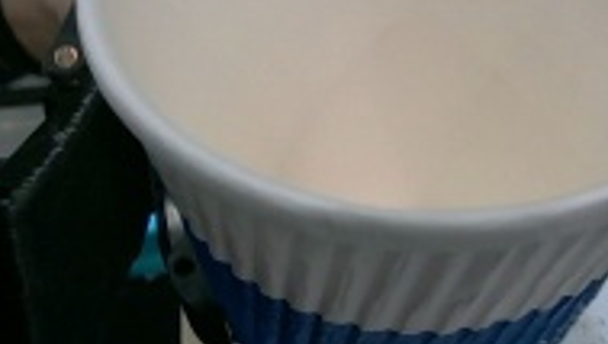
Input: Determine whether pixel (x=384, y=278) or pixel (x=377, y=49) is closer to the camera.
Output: Pixel (x=384, y=278)
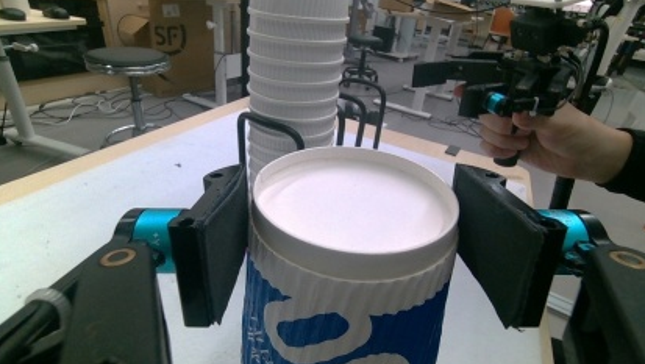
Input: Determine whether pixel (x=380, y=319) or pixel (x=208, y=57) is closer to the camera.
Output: Pixel (x=380, y=319)
